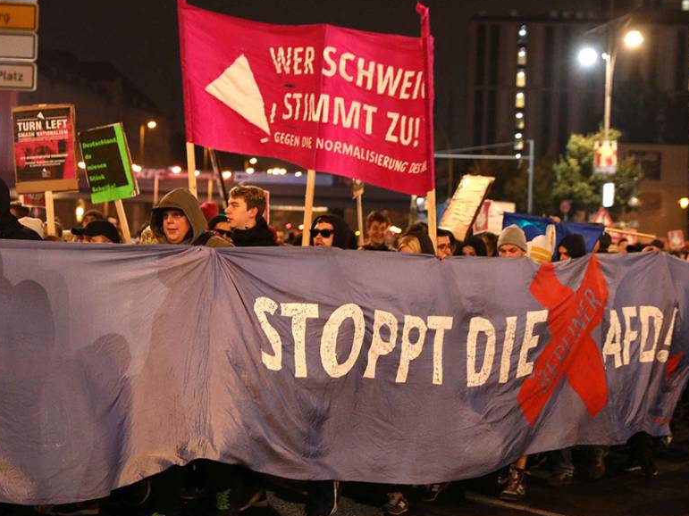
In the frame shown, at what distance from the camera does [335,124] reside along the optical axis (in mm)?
7894

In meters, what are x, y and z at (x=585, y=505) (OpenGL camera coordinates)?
(1.71, -1.75, -7.26)

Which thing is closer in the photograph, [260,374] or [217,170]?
[260,374]

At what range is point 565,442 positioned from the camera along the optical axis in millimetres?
7415

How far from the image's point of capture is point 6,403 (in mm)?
5191

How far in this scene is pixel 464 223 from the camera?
11.7m

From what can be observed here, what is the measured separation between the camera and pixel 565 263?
24.7 ft

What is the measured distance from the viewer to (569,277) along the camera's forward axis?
7571mm

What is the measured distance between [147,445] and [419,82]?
3.81m

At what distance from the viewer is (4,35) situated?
9.23 m

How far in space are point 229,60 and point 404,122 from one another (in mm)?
1416

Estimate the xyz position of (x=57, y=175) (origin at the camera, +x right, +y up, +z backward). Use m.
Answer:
(-2.64, 0.76, -9.57)

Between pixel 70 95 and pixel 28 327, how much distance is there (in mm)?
78085

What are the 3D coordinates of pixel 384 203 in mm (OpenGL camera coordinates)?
(2541, 3415, -65066)

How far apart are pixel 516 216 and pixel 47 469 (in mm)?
9112

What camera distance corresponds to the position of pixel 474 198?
38.6 feet

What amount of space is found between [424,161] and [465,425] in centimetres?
234

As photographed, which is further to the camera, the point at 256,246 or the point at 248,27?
the point at 248,27

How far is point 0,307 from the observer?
5213 mm

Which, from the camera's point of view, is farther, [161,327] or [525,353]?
[525,353]

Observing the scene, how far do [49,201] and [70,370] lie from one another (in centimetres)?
408

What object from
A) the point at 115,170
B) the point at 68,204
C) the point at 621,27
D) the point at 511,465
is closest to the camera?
the point at 511,465

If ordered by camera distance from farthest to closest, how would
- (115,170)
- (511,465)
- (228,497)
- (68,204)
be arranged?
(68,204), (115,170), (511,465), (228,497)
